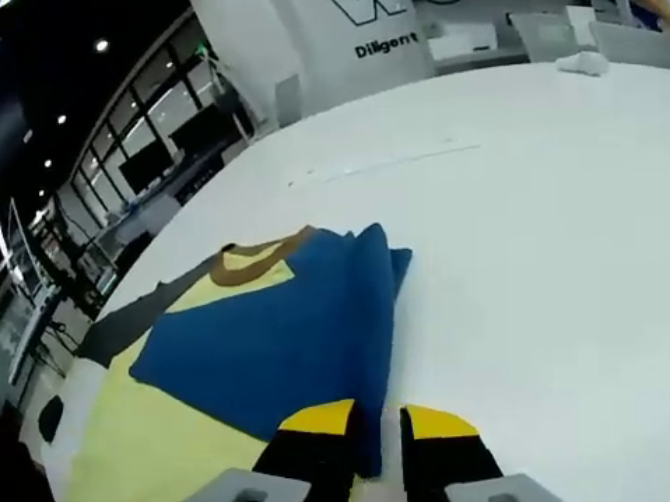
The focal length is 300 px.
Am I right that pixel column 231, row 108 is closer to the camera than pixel column 283, row 245, or not? True or false?
False.
Depth estimate for pixel column 279, row 304, please. (in centimetres) Leave out the unit.
22
Please determine how far apart pixel column 442, row 297 and pixel column 269, row 102 are. (in centimetres) Leave out the unit.
253
Camera distance of pixel column 269, row 102 (centimetres)? Leave out the unit.
225
